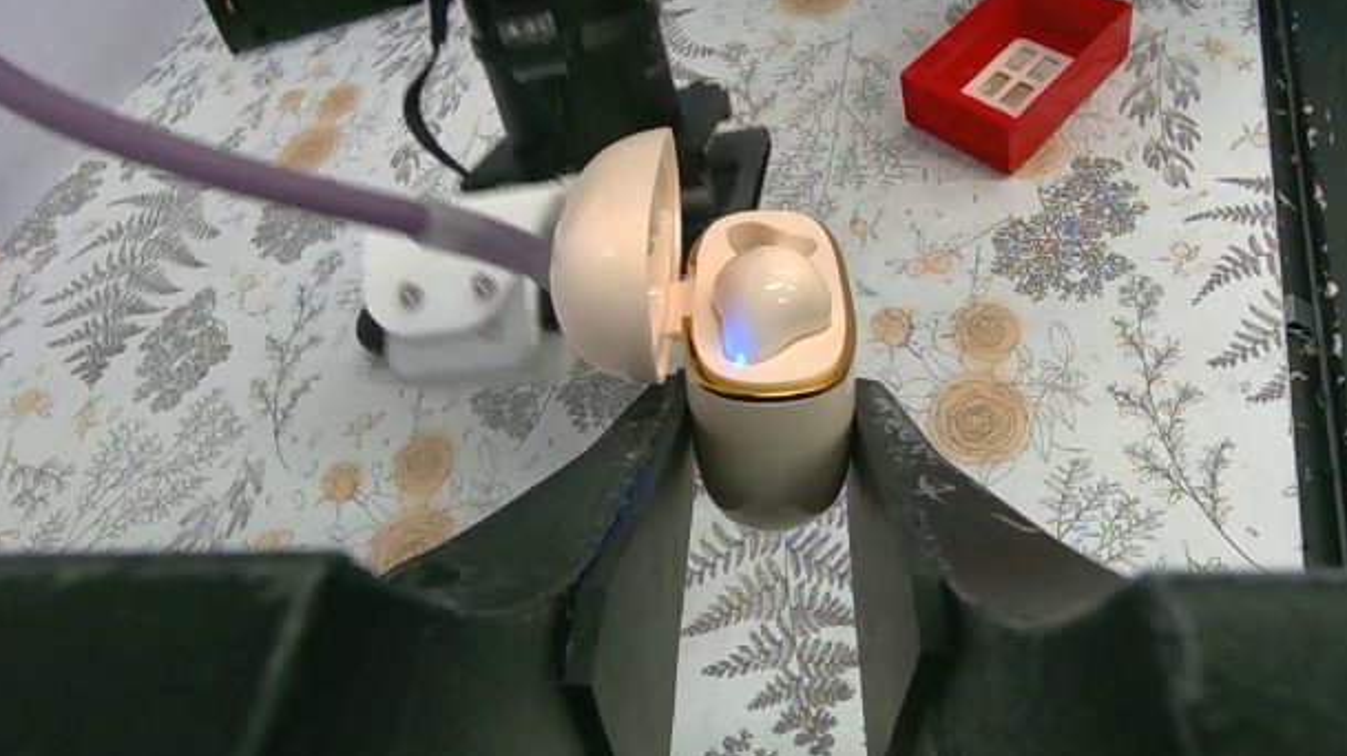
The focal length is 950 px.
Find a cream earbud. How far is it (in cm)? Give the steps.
Pixel: (768, 286)
Opposite edges: (722, 323), (817, 272)
Span in the image = sqrt((817 - 722)**2 + (323 - 272)**2) = 108 px
Physical span ~ 1.4 cm
Distance from the camera = focal length * physical span / span in the image = 950 * 1.4 / 108 = 12.3 cm
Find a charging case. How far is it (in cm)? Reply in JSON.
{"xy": [631, 297], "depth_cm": 11.0}
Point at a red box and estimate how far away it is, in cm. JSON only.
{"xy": [1049, 14], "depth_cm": 48.2}
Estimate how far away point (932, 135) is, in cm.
46.8
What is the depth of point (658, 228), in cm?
12.3
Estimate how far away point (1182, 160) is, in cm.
42.9
